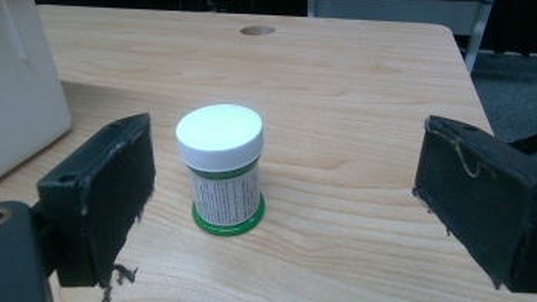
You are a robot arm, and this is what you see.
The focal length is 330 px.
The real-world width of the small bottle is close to 3.2 centimetres.
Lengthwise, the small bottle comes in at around 6.5 centimetres.
